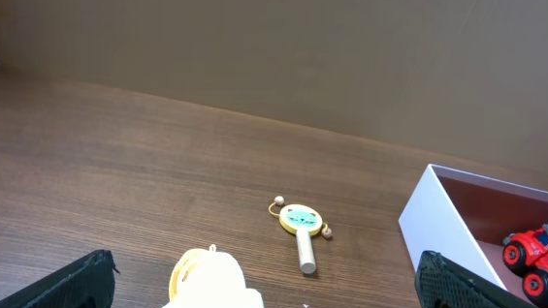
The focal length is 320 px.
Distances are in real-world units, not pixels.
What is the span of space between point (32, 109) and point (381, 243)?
1.766 feet

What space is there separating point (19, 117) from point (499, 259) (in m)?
0.68

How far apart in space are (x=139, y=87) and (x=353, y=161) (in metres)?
0.43

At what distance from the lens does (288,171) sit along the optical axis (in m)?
0.47

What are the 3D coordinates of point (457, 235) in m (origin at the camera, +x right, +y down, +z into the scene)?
(0.154, 0.069, 0.265)

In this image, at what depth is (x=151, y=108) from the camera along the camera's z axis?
1.823 ft

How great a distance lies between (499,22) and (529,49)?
7.6 cm

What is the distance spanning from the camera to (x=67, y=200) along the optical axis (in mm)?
329

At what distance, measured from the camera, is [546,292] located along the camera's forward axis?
1.045 feet

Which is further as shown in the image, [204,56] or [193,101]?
[193,101]

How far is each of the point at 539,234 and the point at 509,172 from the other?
0.33 m

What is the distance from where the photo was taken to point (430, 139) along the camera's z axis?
62.9 centimetres

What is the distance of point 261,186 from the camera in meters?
0.42

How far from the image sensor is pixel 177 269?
24.5 centimetres

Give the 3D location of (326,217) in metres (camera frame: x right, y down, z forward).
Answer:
(0.065, 0.079, 0.393)

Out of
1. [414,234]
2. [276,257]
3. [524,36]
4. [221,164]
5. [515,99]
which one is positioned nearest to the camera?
[276,257]

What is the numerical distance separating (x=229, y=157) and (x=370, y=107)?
0.978 ft

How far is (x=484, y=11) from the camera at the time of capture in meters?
0.51

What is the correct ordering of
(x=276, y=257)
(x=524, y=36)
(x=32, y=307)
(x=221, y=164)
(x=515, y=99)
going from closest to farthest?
(x=32, y=307) < (x=276, y=257) < (x=221, y=164) < (x=524, y=36) < (x=515, y=99)

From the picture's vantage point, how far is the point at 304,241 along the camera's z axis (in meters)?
0.33

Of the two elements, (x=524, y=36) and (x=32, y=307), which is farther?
(x=524, y=36)

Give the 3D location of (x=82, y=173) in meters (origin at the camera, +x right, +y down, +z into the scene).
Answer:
(-0.228, 0.024, 0.370)
